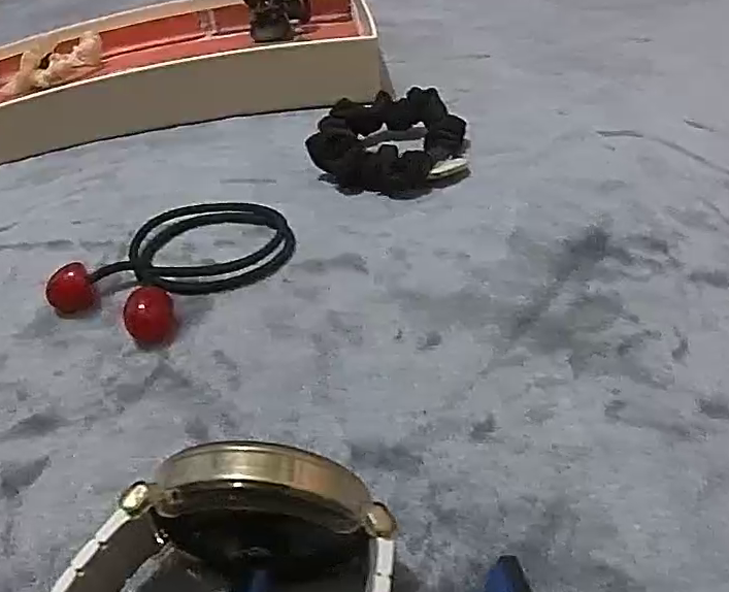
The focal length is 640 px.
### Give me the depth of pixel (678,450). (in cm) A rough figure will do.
approx. 14 cm

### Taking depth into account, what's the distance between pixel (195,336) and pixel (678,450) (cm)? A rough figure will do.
approx. 13 cm

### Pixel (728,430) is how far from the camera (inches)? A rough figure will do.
approx. 6 in

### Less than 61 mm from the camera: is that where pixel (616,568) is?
no

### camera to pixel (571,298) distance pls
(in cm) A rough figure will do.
approx. 19 cm

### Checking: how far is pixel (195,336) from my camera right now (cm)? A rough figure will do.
approx. 18 cm

